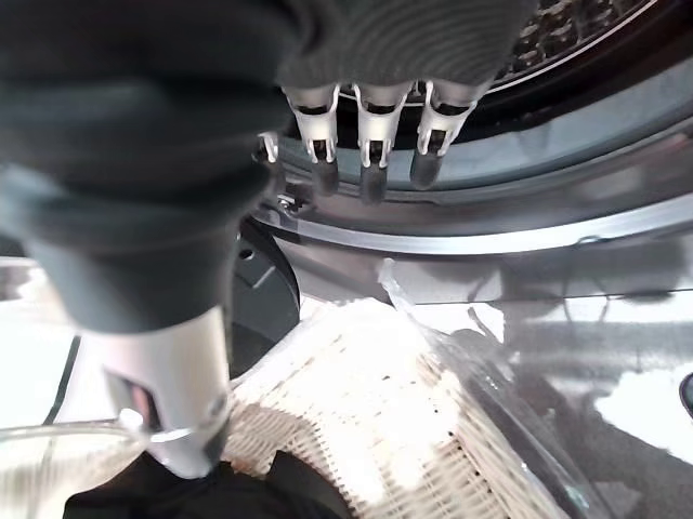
Of the surface at [455, 389] and the surface at [687, 340], the camera is farther from the surface at [687, 340].
Between the surface at [533, 220] and the surface at [382, 161], the one closer to the camera is the surface at [382, 161].
The distance between the lens and the surface at [597, 109] is 20.8 cm.
Of the two, the surface at [663, 441] and the surface at [337, 343], the farther is the surface at [663, 441].
The straight-line distance between the surface at [382, 161] and the surface at [533, 220] is 18.8 cm.
In the real scene, the surface at [663, 441] and the surface at [597, 109] are separated by 48.8 cm, point to point.
The real-world distance between the surface at [687, 340] and the surface at [455, 389] is approximately 49.1 cm.
